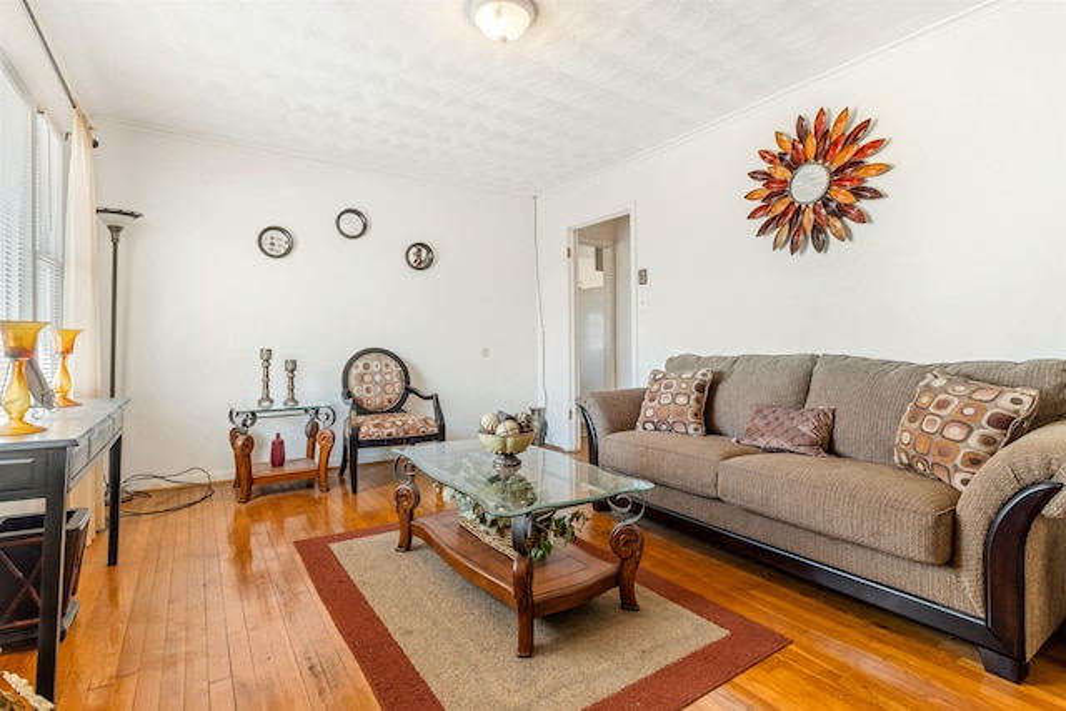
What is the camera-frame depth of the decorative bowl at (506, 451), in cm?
227.7
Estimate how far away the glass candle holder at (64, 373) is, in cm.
227.1
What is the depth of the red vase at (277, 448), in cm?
369.1
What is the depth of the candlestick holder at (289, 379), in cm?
389.6
